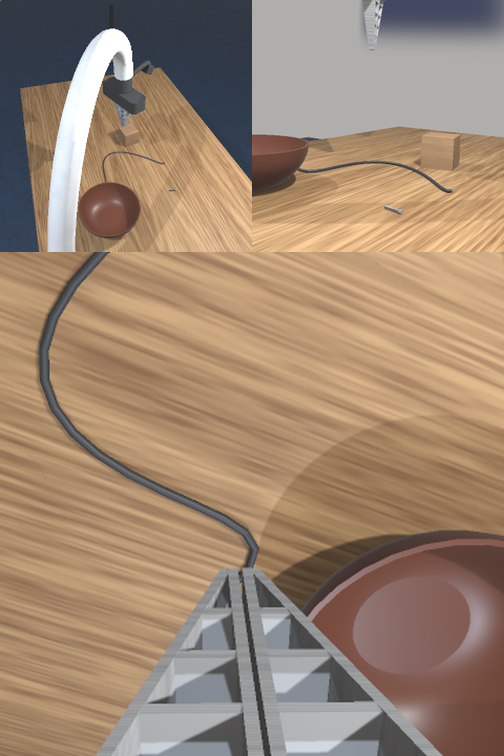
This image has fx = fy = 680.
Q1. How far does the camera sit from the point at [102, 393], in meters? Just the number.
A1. 0.321

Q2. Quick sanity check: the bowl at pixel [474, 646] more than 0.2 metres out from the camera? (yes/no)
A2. yes

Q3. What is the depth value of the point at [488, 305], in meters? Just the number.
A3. 0.324

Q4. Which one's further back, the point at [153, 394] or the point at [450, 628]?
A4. point at [450, 628]

